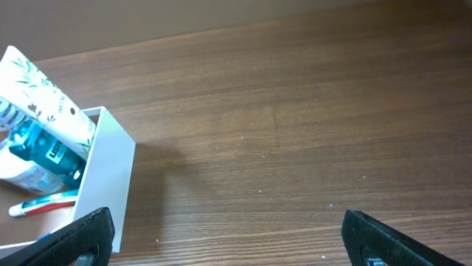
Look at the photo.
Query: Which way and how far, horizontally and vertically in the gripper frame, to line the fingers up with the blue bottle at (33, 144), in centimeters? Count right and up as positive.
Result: [-25.4, -6.7]
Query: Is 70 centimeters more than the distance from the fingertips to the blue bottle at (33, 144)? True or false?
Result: True
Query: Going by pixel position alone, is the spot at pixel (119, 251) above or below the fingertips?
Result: Below
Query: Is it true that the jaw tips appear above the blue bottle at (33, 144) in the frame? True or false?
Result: False
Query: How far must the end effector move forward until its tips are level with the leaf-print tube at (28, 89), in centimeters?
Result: 18.4
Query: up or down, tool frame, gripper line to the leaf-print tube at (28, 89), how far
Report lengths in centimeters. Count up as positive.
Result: +0.5
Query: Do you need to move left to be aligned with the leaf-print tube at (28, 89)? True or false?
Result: True
